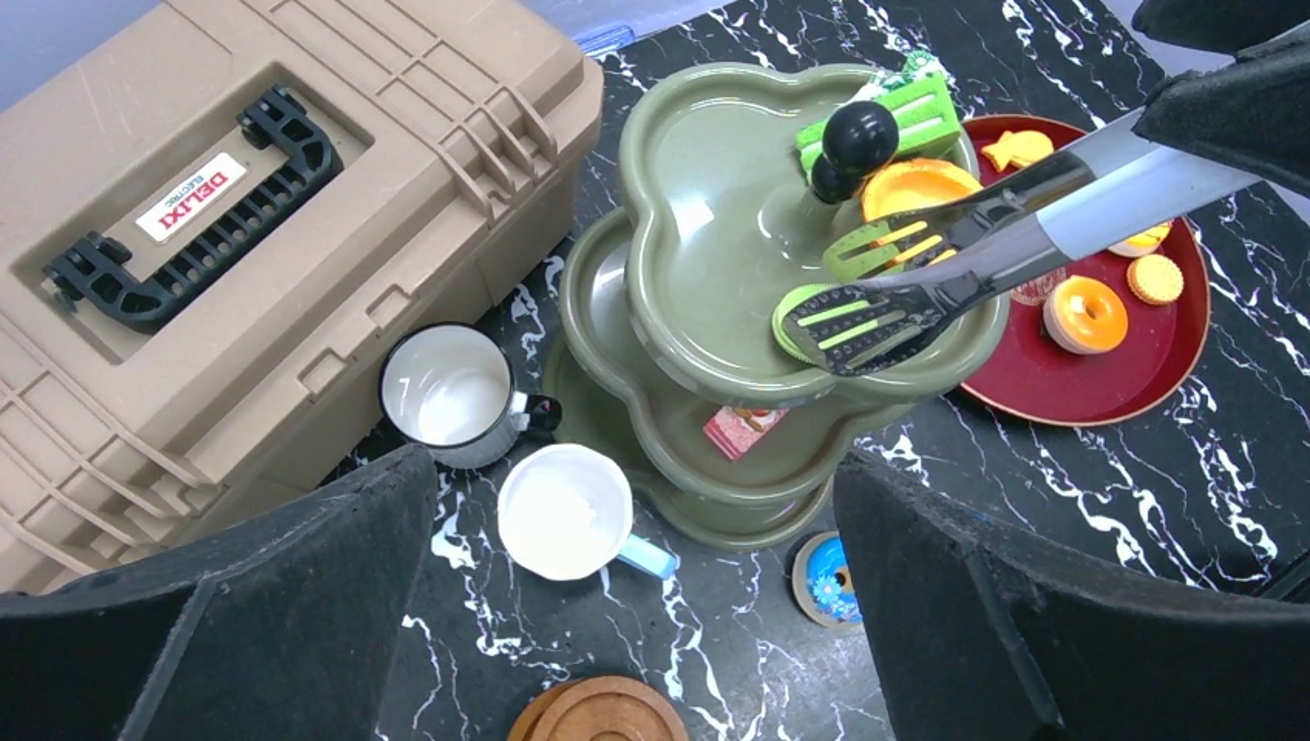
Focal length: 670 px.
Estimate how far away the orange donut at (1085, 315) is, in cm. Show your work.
Actual size ~ 6.9 cm
Edges: (1056, 287), (1115, 346)
Size in pixels = sqrt((1115 - 1056)**2 + (346 - 287)**2) = 83 px
Depth = focal length * actual size / size in pixels = 670 * 6.9 / 83 = 55.7 cm
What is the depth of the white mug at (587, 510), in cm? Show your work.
Actual size ~ 7.6 cm
Edges: (586, 447), (588, 574)
Size in pixels = sqrt((588 - 586)**2 + (574 - 447)**2) = 127 px
Depth = focal length * actual size / size in pixels = 670 * 7.6 / 127 = 40.1 cm
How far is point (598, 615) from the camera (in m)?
0.50
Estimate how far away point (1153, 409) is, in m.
0.58
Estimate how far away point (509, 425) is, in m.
0.46
